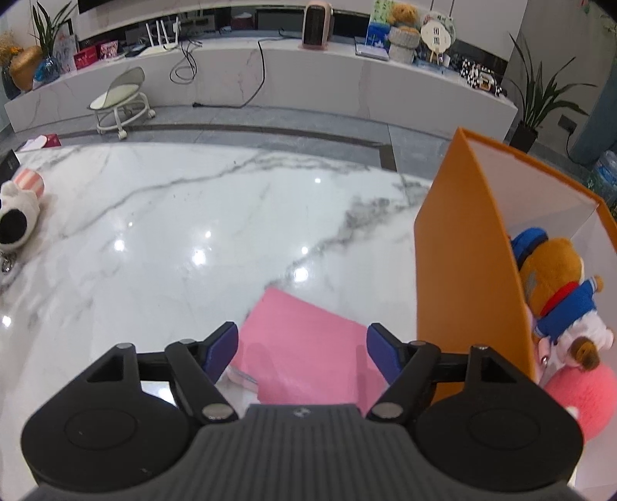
The orange box at 463,270 and the spot at pixel 480,116 are 134.9cm apart.
The marble table at 174,231 lies at a distance from the spot at pixel 276,95 of about 116.8cm.
The z-distance from the camera to the pink booklet at 305,347 is 18.4cm.
From the viewpoint of this photo, the spot at pixel 480,116 is 106.1cm away.
Relative to the camera, the orange box at 463,270 sits at a depth of 16.5cm.
Along the camera's viewing axis, the marble table at 174,231 is 26.0cm out.
